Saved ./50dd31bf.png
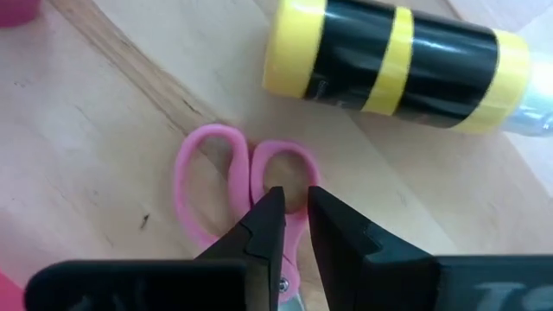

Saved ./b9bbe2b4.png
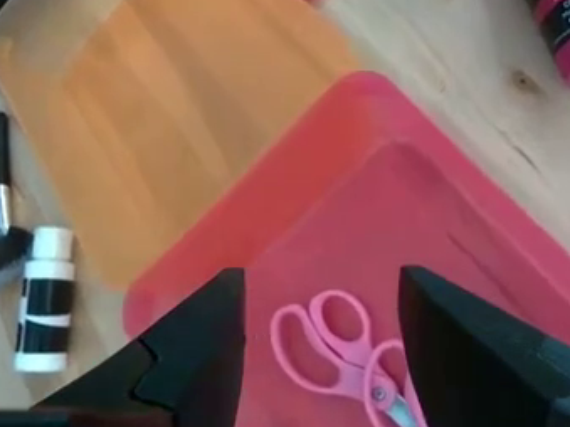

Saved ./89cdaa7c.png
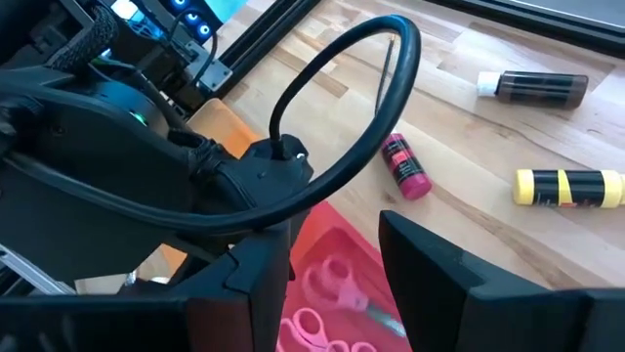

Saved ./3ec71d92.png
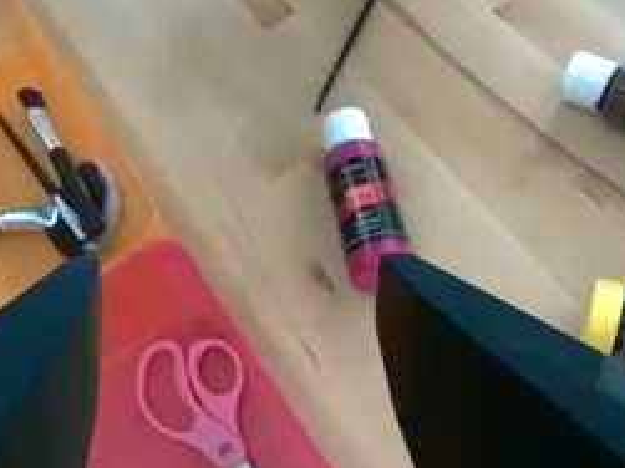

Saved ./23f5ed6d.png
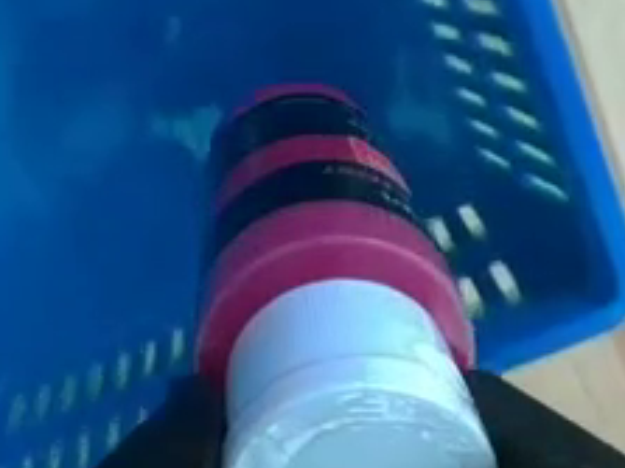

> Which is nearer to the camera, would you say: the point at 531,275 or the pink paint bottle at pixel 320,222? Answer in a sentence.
The pink paint bottle at pixel 320,222 is in front.
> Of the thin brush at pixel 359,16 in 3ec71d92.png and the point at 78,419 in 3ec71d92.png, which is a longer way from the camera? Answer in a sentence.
That would be the thin brush at pixel 359,16 in 3ec71d92.png.
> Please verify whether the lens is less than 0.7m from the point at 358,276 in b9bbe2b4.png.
yes
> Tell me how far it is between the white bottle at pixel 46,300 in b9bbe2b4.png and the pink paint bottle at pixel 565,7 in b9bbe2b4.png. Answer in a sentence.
My estimate is 0.354m.
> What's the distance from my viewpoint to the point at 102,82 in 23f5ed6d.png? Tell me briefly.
Looks like 0.199m.
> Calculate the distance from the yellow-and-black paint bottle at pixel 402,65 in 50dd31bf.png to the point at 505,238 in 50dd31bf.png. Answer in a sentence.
That's roughly 0.102m.
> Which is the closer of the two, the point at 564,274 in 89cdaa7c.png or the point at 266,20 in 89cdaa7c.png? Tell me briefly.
Should be the point at 564,274 in 89cdaa7c.png.
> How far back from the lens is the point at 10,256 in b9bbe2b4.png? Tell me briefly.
Close to 0.425m.
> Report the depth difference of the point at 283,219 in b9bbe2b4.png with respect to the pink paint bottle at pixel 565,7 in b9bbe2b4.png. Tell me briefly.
Around 0.064m deeper.
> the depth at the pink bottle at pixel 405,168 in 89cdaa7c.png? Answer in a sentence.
Its depth is about 0.348m.
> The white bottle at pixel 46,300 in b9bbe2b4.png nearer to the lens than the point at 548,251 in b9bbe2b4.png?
no
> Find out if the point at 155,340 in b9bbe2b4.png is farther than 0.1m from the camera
no
